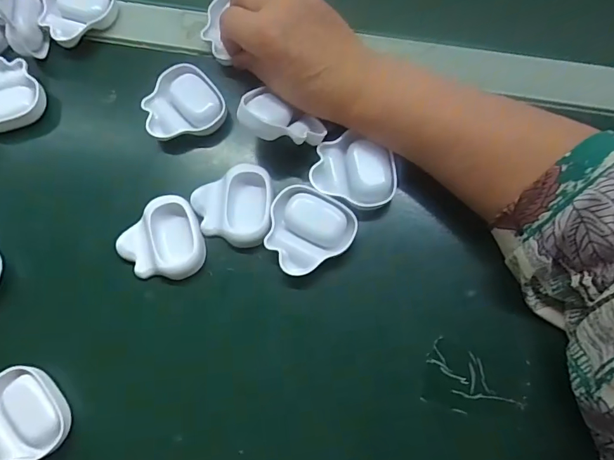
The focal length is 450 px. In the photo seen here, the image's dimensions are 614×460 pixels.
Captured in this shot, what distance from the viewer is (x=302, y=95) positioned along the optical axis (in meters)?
0.32

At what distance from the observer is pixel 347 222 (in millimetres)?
324

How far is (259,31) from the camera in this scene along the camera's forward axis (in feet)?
0.99

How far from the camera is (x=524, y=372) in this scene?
0.30 m

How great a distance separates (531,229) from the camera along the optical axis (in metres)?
0.28

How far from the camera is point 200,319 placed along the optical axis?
1.089 ft

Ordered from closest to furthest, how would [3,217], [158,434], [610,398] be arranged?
[610,398] < [158,434] < [3,217]

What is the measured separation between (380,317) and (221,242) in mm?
130

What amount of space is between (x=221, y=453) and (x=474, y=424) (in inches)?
6.75

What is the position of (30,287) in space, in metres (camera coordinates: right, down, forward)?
(-0.212, 0.044, 0.344)

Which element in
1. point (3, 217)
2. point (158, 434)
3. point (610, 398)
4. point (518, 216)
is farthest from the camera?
point (3, 217)

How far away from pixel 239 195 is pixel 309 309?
0.334ft

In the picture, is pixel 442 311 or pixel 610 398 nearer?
pixel 610 398

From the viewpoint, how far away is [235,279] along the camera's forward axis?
1.101ft

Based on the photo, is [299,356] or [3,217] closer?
[299,356]

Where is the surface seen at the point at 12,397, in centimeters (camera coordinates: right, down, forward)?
(-20.2, 11.5, 30.8)

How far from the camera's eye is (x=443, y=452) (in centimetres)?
29.2

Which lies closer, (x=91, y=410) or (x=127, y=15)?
(x=91, y=410)

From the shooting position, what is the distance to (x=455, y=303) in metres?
0.32

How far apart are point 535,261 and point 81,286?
0.32 meters

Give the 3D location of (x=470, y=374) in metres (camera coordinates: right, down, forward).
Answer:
(0.111, 0.098, 0.304)

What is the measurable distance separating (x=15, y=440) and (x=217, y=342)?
148 mm

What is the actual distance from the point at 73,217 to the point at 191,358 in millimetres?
150
